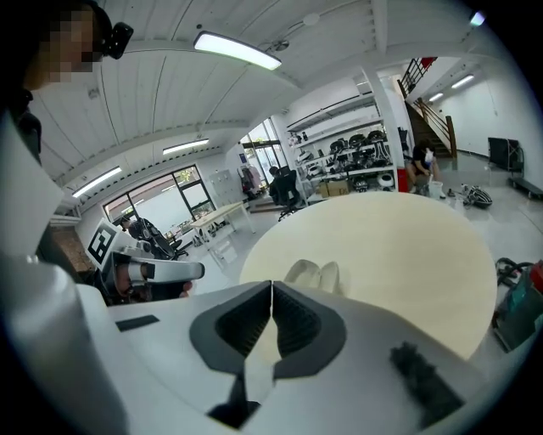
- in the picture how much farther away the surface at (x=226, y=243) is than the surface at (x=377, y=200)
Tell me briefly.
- Roughly 2.35 m farther from the camera.
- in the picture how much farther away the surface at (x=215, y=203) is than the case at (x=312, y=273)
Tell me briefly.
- Roughly 4.26 m farther from the camera.
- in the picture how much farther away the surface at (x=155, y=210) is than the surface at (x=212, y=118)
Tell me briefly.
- Roughly 0.88 m farther from the camera.
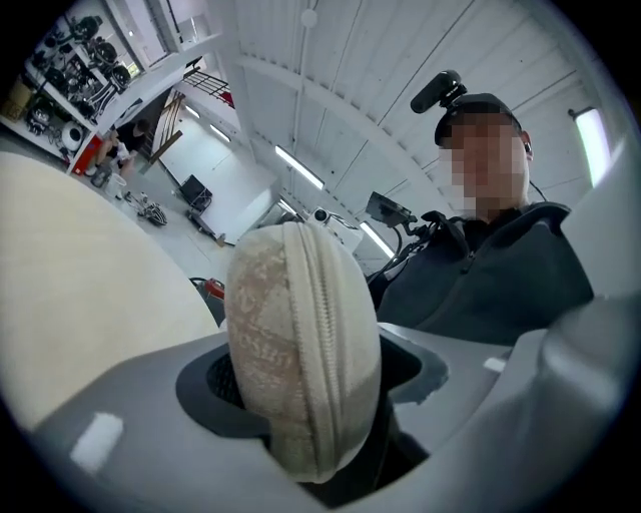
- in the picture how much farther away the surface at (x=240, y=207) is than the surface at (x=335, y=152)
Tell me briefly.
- Roughly 2.05 m farther from the camera.
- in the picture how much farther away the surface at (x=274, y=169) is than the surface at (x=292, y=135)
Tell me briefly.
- Roughly 1.82 m farther from the camera.
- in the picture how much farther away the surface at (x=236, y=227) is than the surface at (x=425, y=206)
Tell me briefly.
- Roughly 2.87 m farther from the camera.
